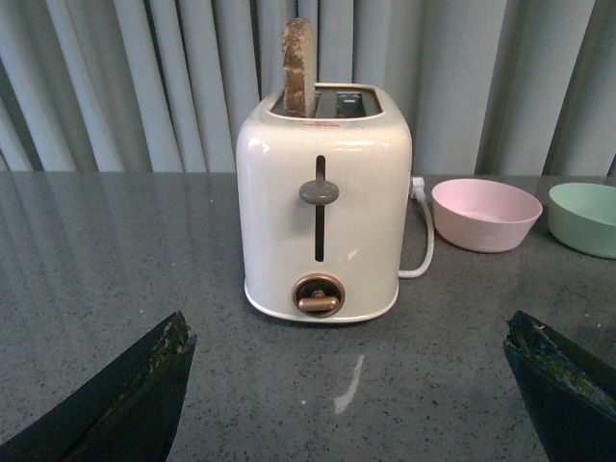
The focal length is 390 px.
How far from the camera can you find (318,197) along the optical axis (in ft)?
0.73

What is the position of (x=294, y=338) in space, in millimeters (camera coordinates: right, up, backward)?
(-11, -80, -302)

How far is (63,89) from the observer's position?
58.2 centimetres

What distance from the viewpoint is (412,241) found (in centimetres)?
42.7

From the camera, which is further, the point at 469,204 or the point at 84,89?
the point at 84,89

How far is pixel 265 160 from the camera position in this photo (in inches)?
9.66

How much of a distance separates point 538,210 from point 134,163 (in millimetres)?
593

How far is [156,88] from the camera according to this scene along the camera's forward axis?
0.56m

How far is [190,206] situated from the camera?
51.5cm

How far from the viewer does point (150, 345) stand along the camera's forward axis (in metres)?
0.08

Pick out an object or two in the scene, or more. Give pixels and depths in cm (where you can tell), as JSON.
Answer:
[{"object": "bread", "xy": [299, 53], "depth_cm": 29.2}, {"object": "pink bowl", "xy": [486, 215]}, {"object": "green bowl", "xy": [584, 217], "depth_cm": 39.1}, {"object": "toaster", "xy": [322, 202], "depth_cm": 22.2}]

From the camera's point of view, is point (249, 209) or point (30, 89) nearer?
point (249, 209)

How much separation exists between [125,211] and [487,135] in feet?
1.84

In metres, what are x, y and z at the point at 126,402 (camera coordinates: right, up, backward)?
(-0.033, -0.030, -0.070)

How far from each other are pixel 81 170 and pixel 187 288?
426 millimetres

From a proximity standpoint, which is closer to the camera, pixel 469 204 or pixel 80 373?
pixel 80 373

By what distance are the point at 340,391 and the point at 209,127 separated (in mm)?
462

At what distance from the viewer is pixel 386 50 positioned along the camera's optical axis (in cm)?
53.9
